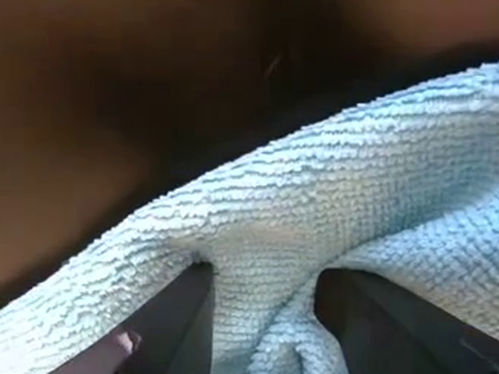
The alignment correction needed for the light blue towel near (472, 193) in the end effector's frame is 31 millimetres right and 26 millimetres up.
